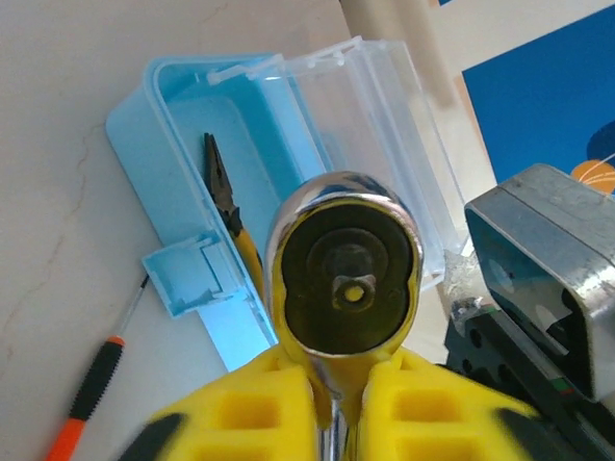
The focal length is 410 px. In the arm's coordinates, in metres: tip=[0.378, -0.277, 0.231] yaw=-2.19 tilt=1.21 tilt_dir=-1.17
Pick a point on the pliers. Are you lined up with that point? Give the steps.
Pliers: at (219, 184)
Where the gripper would land if lowered straight down: (6, 402)
Offset right in the picture ≈ 0.095 m
Offset up in the picture ≈ 0.170 m
Picture right, in the arm's axes = (cos(yaw), sin(yaw)) = (cos(-2.19), sin(-2.19)) = (-0.580, -0.814)
Picture up, in the arm's axes = (-sin(yaw), cos(yaw)) = (0.814, -0.580)
Move = offset right * picture right + offset up * picture up = 0.095 * (-0.580, -0.814) + 0.170 * (0.814, -0.580) = (0.083, -0.176) m
New position = tip + move = (0.378, -0.277) + (0.083, -0.176) = (0.461, -0.453) m
Distance to move = sqrt(0.083^2 + (-0.176)^2) = 0.195 m
Lined up (within 0.02 m)? 0.195 >= 0.02, so no
